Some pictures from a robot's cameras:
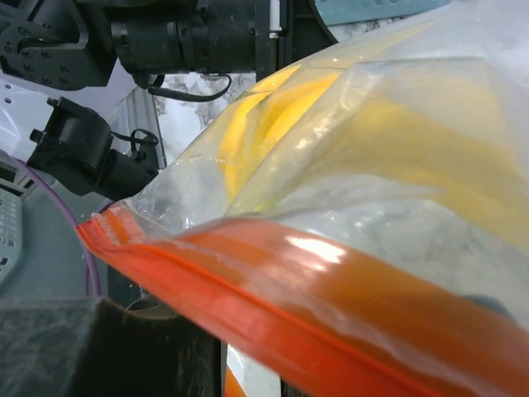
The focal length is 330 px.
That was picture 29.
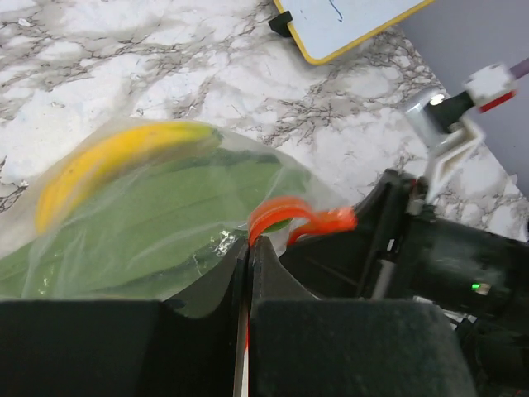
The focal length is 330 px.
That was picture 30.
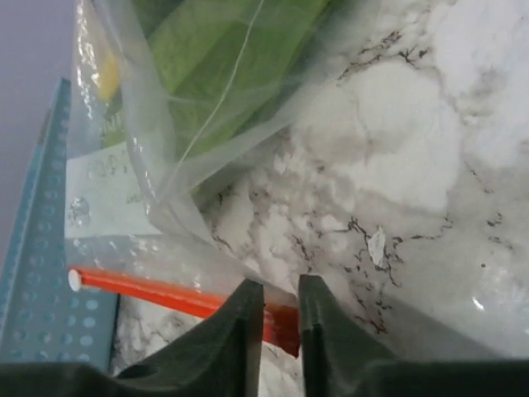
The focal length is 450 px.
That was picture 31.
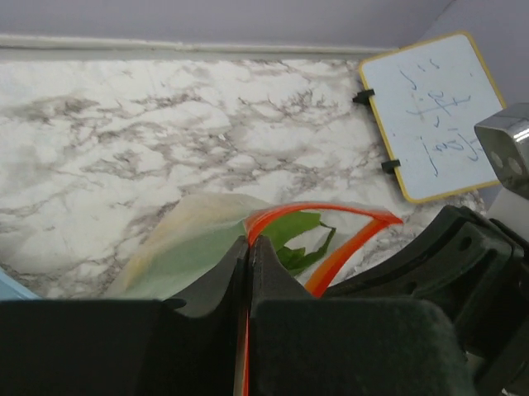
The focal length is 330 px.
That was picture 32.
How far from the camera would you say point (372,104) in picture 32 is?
Approximately 603 mm.

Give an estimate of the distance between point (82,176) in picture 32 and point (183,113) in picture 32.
Straight line: 165 mm.

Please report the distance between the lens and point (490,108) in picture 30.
It's roughly 179 mm from the lens.

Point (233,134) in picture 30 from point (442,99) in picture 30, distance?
About 239 mm.

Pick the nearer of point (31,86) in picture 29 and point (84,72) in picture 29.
That would be point (84,72) in picture 29.

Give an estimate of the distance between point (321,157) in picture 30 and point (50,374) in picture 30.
401 mm

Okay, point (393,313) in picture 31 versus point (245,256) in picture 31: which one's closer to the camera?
Point (393,313) in picture 31 is nearer the lens.

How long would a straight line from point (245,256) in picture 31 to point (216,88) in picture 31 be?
It's about 83 mm.

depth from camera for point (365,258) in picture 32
Point (365,258) in picture 32 sits about 501 mm away.

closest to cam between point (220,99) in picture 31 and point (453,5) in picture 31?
That would be point (453,5) in picture 31.

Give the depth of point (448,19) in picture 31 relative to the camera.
The depth is 153 mm.

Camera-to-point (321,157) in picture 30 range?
413 mm, roughly.

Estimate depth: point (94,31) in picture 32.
460 mm from the camera.

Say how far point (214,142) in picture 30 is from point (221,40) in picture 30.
Just about 149 mm.

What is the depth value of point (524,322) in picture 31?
Point (524,322) in picture 31 sits about 103 mm away.

